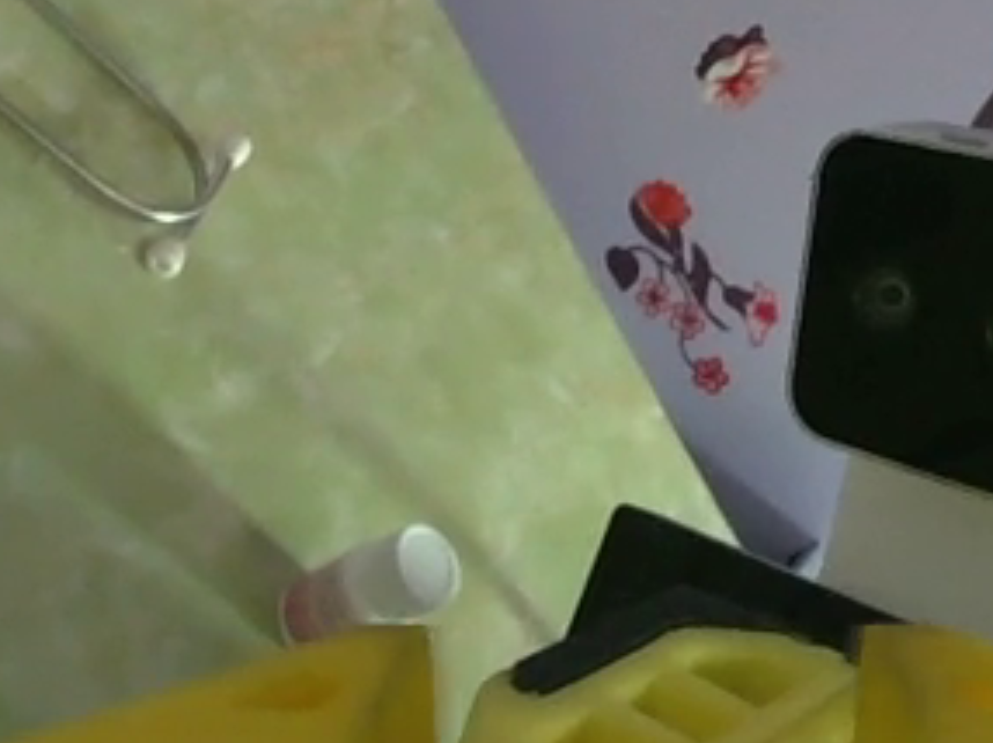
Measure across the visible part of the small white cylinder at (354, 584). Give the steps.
True span ≈ 5.5 cm
Opposite edges: (285, 595), (460, 568)
Span in the image = √((460 − 285)² + (595 − 568)²) = 177 px
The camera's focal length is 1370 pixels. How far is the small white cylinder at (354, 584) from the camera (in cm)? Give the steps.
Depth = focal length × true span ÷ span in the image = 1370 × 5.5 ÷ 177 = 42.6 cm
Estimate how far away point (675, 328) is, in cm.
73.6
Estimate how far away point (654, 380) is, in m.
0.744
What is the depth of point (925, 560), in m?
0.185
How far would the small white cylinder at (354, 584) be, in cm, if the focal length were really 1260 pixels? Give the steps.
Depth = focal length × true span ÷ span in the image = 1260 × 5.5 ÷ 177 = 39.2 cm
